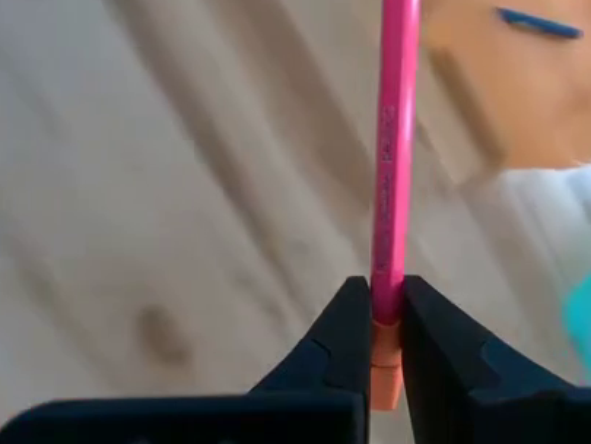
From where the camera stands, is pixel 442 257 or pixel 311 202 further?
pixel 442 257

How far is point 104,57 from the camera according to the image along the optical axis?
0.812 feet

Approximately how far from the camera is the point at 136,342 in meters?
0.240

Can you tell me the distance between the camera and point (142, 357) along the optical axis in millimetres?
240

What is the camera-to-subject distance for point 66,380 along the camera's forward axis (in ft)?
0.755

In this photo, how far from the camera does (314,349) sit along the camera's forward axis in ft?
0.232

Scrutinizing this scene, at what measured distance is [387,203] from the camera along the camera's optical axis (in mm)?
94

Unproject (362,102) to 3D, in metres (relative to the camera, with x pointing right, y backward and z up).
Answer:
(0.042, -0.289, 0.073)

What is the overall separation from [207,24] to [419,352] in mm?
238

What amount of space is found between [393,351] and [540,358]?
0.277m

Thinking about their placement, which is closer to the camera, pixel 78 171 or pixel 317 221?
pixel 78 171

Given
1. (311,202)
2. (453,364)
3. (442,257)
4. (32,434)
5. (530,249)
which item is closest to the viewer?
(32,434)

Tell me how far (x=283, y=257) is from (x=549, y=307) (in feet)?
0.651

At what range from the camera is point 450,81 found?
0.311m

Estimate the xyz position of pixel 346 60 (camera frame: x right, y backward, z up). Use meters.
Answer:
(0.032, -0.288, 0.099)

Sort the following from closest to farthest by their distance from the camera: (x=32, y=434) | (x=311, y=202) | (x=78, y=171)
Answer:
1. (x=32, y=434)
2. (x=78, y=171)
3. (x=311, y=202)

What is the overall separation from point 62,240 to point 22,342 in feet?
0.159

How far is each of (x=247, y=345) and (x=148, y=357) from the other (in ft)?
0.161

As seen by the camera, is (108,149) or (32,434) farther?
(108,149)

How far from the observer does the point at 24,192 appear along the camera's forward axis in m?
0.232

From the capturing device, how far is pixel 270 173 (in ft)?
0.879

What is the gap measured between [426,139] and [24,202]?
0.226 m

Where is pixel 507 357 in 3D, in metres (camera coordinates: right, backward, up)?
(0.031, -0.066, -0.020)
